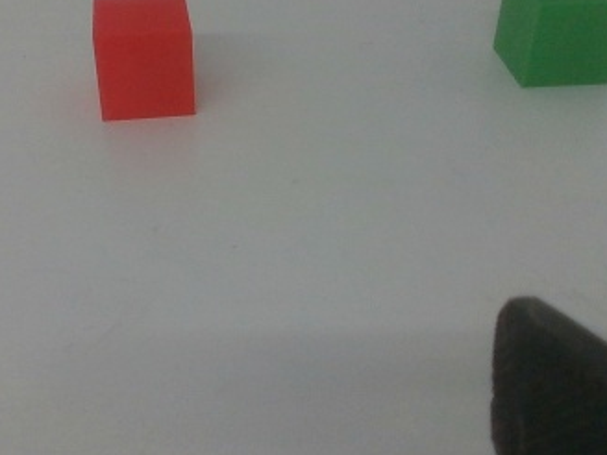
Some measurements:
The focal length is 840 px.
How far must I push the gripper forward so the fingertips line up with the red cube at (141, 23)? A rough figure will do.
335mm

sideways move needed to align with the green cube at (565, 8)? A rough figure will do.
Right by 180mm

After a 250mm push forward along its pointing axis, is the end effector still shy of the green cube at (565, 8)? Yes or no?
Yes

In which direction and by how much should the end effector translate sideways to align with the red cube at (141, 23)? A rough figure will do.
Left by 44mm

